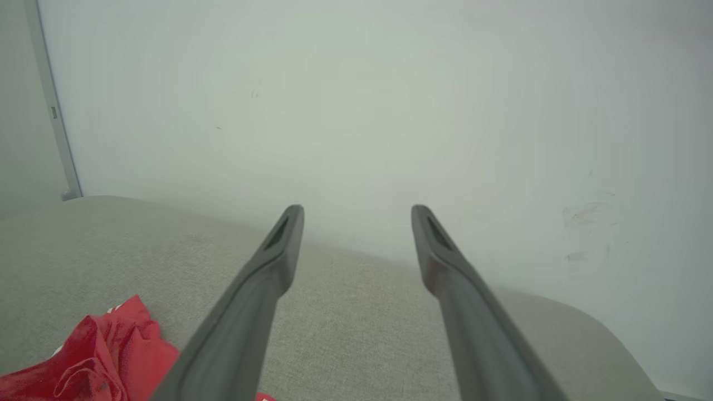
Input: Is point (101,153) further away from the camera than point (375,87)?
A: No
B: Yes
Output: B: Yes
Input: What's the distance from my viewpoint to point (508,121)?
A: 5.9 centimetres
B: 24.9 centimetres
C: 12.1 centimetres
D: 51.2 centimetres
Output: D: 51.2 centimetres
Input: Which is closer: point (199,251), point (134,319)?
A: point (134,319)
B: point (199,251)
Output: A: point (134,319)
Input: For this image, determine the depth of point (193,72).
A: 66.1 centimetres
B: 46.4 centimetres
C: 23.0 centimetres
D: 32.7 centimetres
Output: A: 66.1 centimetres
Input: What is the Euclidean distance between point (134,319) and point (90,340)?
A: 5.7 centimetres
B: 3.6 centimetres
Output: A: 5.7 centimetres
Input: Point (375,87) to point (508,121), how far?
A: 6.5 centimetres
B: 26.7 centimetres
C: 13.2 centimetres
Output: B: 26.7 centimetres
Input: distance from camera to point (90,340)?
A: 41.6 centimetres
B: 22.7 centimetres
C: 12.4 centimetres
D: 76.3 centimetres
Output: B: 22.7 centimetres
